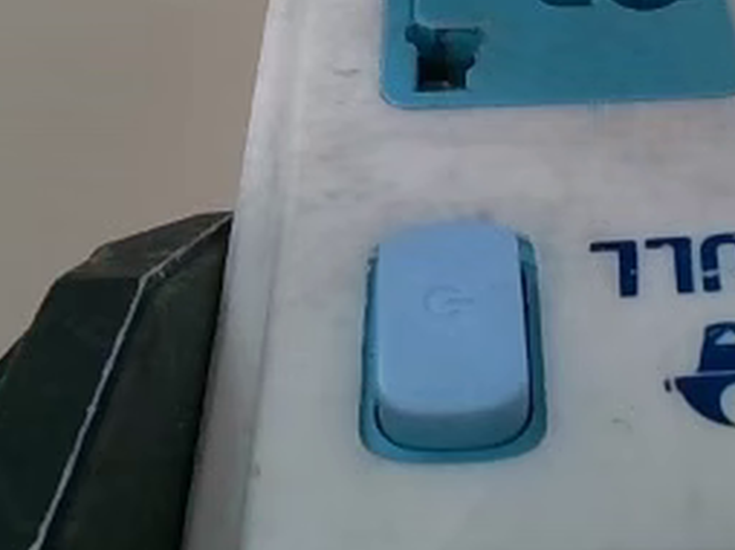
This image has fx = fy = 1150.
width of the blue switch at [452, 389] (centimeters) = 1
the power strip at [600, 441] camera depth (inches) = 3
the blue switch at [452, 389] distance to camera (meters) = 0.07
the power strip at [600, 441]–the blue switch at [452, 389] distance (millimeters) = 10
